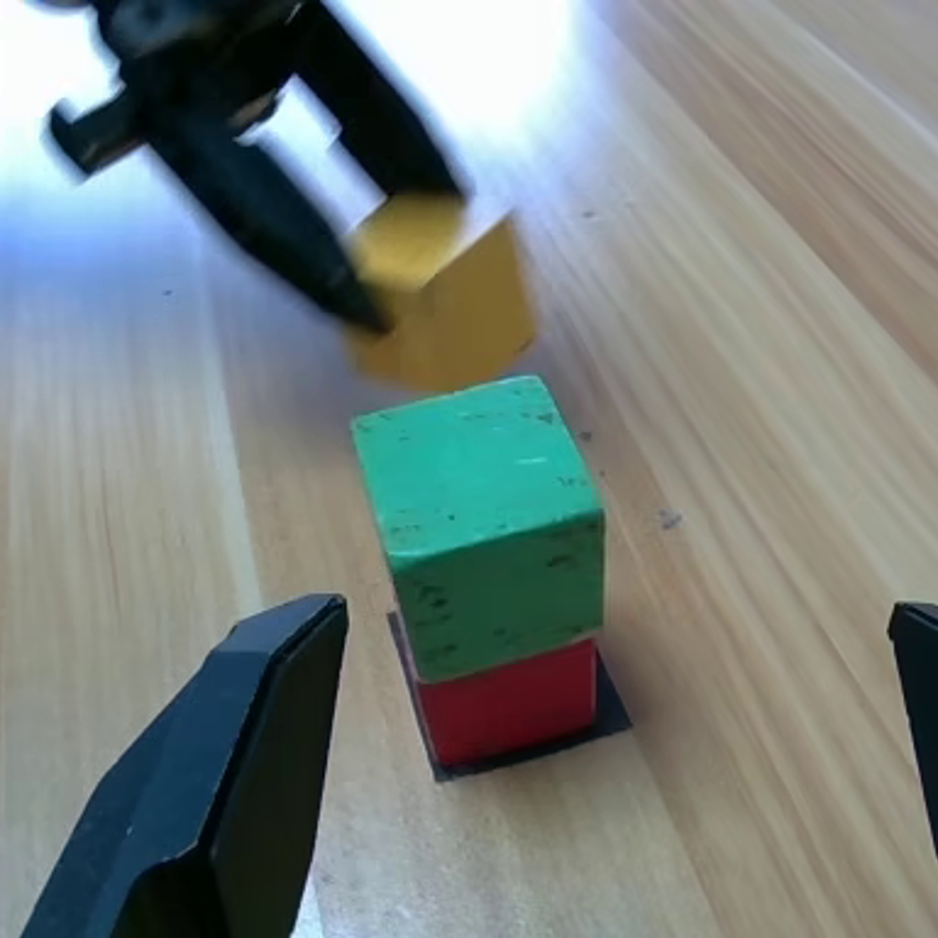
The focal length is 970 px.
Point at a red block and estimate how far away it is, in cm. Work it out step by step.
Position in the image: (528, 702)
Edge pixels: (425, 727), (595, 684)
Apparent size = sqrt((595 - 425)**2 + (727 - 684)**2) = 175 px
True size ~ 4.0 cm
Depth = focal length * true size / apparent size = 970 * 4.0 / 175 = 22.2 cm
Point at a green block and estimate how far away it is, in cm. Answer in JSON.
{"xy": [484, 499], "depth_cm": 17.8}
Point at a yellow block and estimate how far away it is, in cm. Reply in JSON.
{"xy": [436, 255], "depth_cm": 24.9}
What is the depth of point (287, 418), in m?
0.31
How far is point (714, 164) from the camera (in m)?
0.40
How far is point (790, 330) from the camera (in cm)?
32.8
